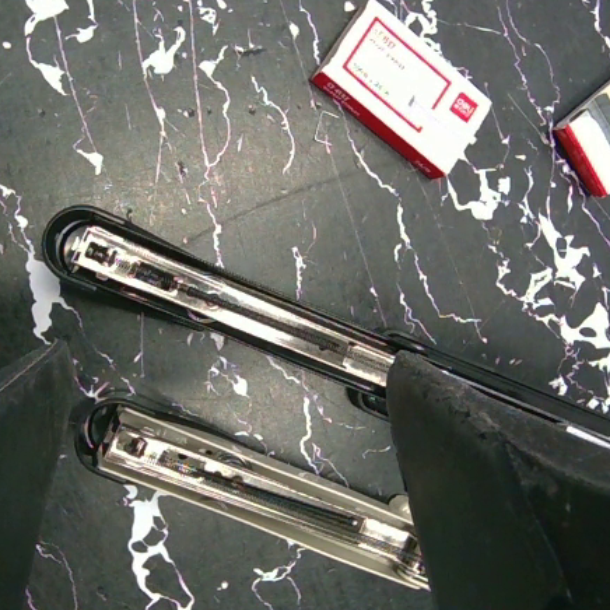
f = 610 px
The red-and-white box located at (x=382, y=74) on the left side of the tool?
no
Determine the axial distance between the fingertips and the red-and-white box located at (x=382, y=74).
Estimated 138 millimetres.
